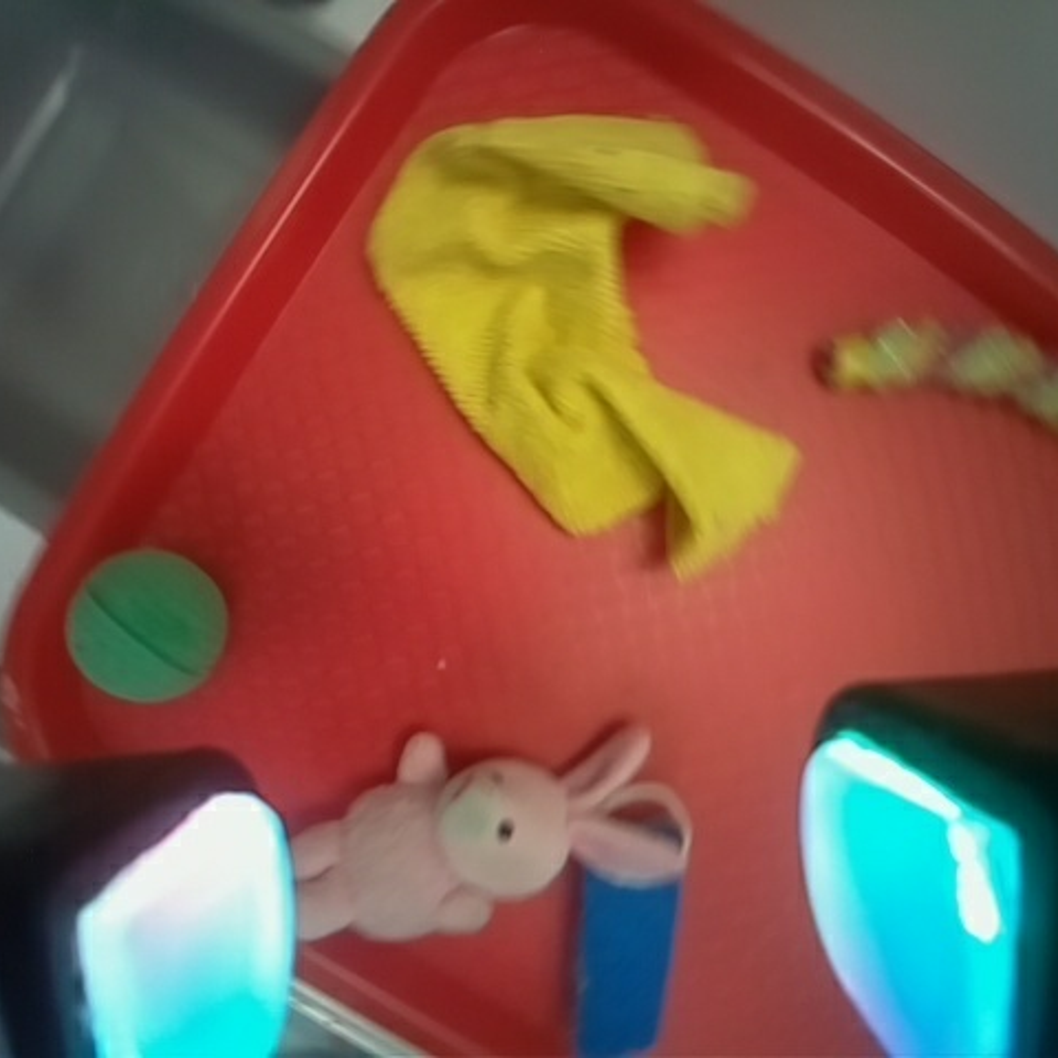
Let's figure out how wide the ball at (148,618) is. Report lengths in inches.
Maybe 1.5 in.
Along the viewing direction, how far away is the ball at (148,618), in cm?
Around 17.3 cm.
